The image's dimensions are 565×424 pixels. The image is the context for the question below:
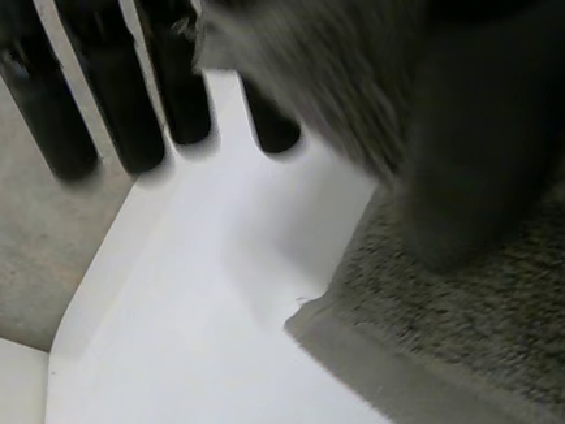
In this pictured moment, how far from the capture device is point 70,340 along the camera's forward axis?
46.7cm

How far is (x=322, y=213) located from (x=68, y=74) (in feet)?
1.222

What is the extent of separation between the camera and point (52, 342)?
21.51 inches

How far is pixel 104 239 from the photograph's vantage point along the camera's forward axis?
53.2 centimetres

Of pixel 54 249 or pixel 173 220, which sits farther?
pixel 54 249

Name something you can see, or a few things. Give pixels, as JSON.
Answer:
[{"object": "towel", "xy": [510, 337]}]

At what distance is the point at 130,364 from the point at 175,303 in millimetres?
54

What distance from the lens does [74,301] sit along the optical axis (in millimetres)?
523

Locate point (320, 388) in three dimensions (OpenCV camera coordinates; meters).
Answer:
(0.012, 0.057, 0.165)

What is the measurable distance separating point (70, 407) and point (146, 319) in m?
0.122

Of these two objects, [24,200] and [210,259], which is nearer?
[210,259]

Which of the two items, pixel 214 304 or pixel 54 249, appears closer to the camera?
pixel 214 304

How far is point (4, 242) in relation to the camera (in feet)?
1.651

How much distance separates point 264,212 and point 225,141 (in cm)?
11.0

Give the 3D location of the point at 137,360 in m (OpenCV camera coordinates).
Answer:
(-0.088, 0.091, 0.304)

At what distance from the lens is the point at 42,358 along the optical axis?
51.6cm

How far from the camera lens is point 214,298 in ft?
0.851

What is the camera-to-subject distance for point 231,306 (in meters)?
0.242
